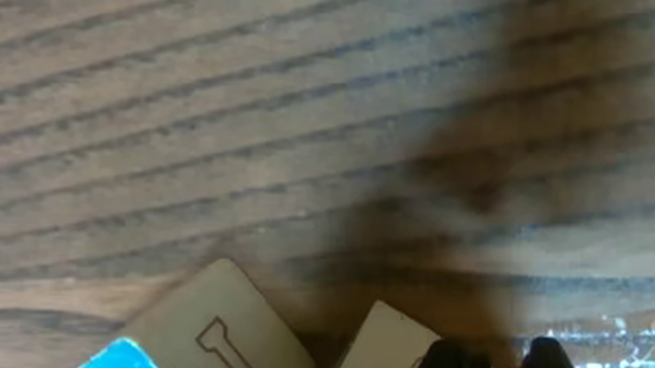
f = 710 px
Judging from the image, how far is point (281,250) from point (163,303)?
[1] 0.4 in
[2] 0.8 in
2
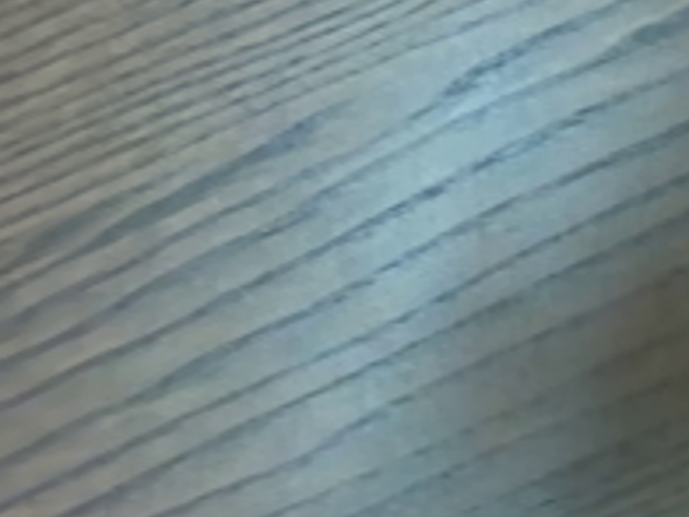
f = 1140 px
Judging from the image, how far is point (96,22) from point (349,216)?
[1] 3.0 in
[2] 1.2 in
[3] 1.9 in
[4] 4.7 in
1
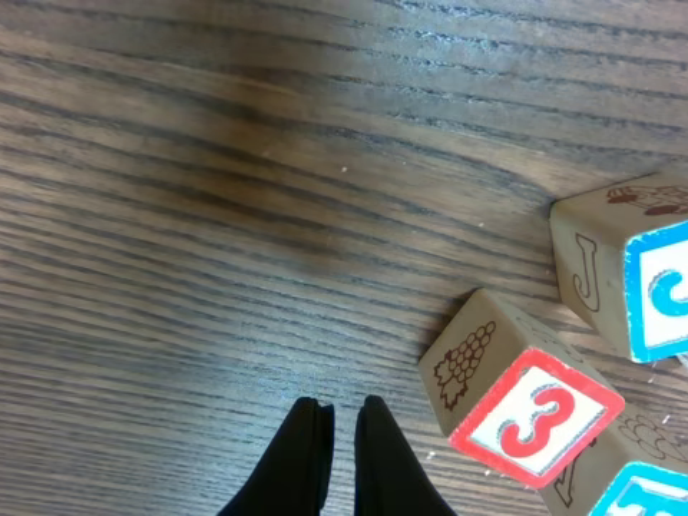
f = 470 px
Judging from the image, how far is point (469,278) from point (280,171)?
[1] 0.8 in
[2] 3.7 in
[3] 1.3 in
[4] 2.2 in
4
